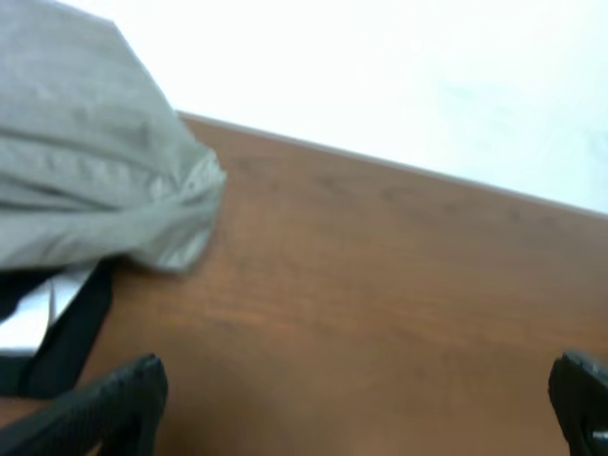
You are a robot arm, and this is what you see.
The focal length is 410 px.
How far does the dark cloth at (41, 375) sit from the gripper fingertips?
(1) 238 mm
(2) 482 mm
(1)
